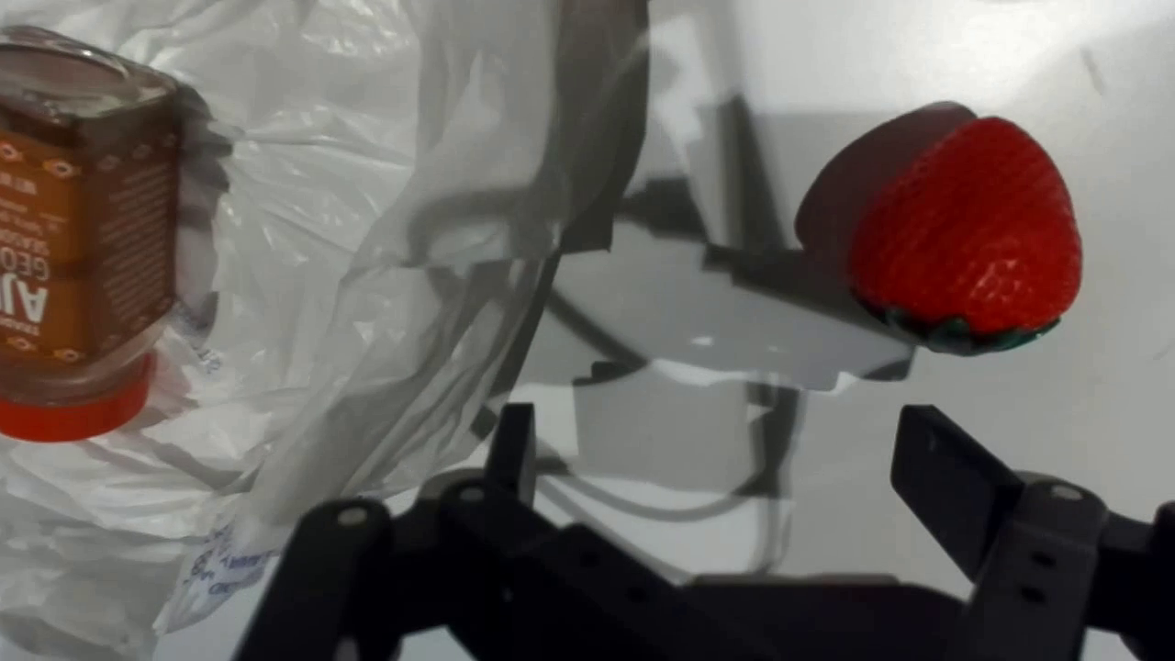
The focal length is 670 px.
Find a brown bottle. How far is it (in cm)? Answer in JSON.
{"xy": [87, 220], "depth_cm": 16.5}
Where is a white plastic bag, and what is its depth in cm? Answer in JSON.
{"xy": [477, 137], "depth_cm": 13.6}
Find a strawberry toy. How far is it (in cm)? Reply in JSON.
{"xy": [979, 229], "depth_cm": 13.5}
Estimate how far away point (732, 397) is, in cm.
20.7
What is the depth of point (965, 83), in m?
0.156
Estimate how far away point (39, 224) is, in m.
0.161
